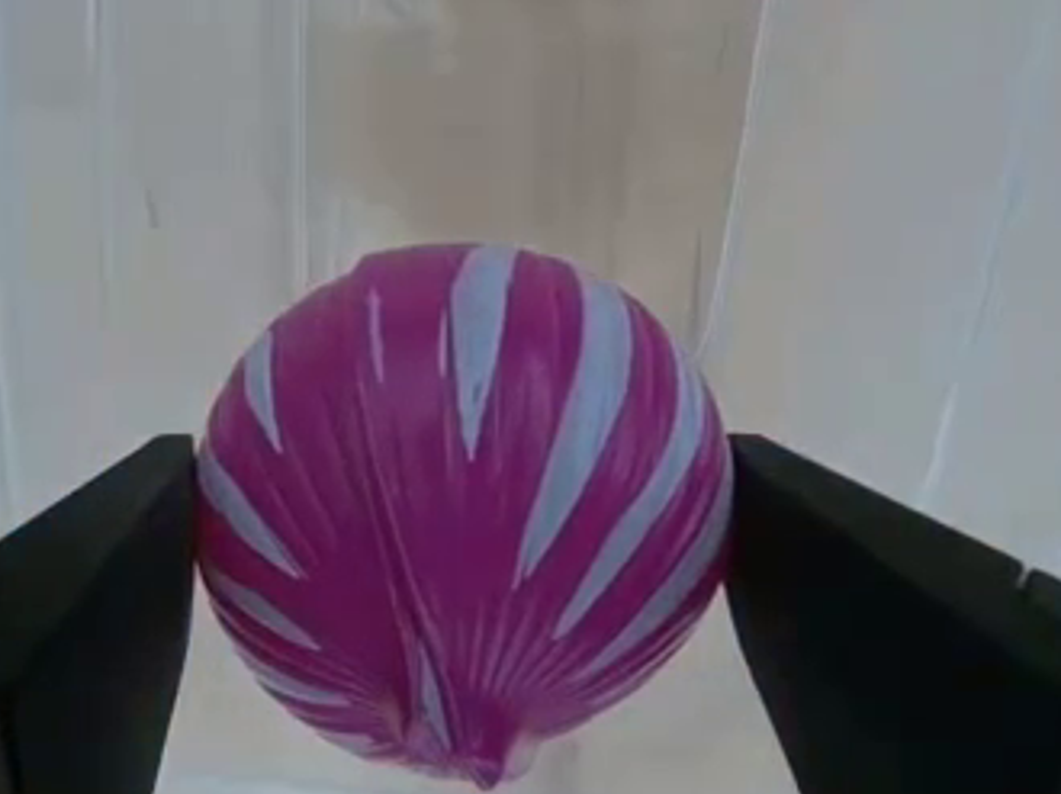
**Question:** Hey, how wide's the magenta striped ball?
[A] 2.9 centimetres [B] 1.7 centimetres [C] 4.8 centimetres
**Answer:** [C] 4.8 centimetres

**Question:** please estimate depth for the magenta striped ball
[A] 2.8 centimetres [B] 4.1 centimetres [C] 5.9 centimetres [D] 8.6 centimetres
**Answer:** [D] 8.6 centimetres

